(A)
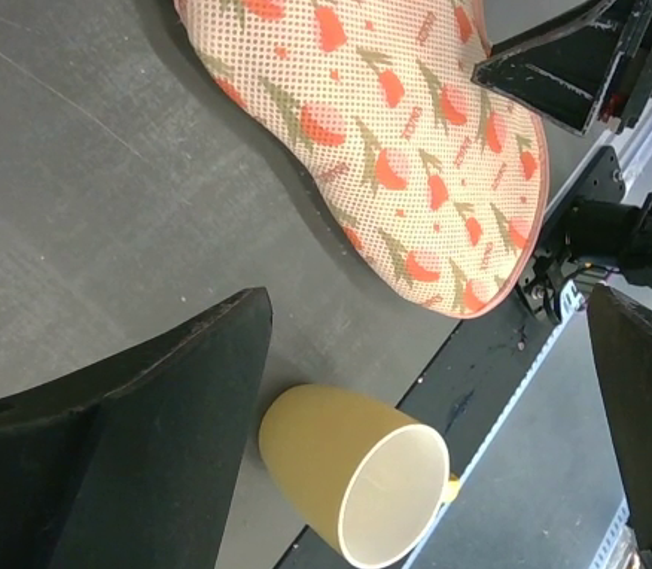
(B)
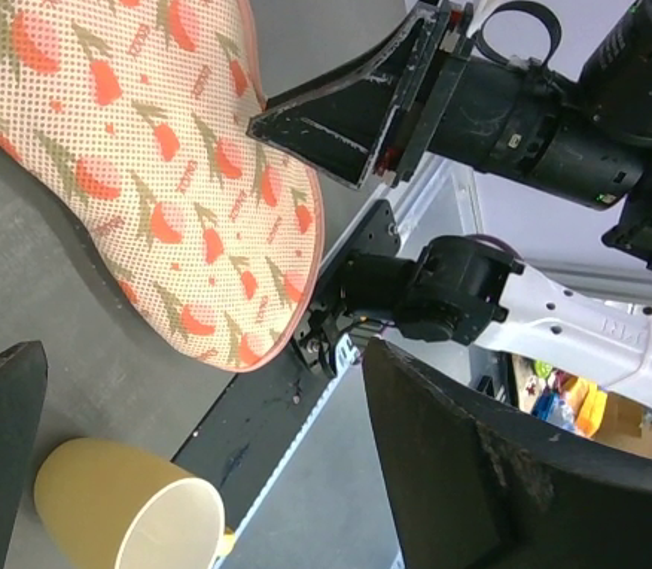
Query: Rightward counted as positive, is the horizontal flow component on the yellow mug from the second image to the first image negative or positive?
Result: Positive
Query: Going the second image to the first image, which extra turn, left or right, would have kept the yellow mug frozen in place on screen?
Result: Right
